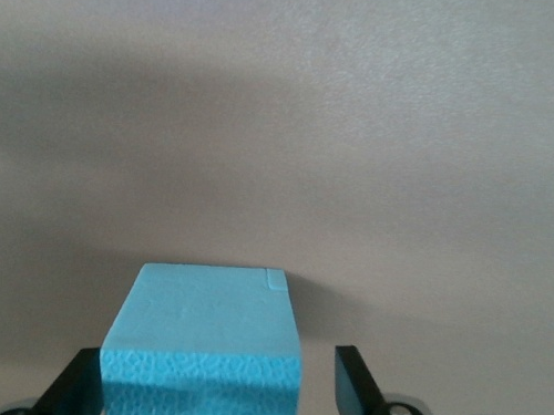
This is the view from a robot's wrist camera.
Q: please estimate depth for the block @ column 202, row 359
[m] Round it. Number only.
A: 0.12
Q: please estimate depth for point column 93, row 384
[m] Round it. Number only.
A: 0.14
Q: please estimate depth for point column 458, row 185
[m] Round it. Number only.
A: 0.18
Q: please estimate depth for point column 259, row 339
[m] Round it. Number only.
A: 0.13
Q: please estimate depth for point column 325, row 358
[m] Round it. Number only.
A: 0.20
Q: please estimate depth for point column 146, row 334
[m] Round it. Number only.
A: 0.13
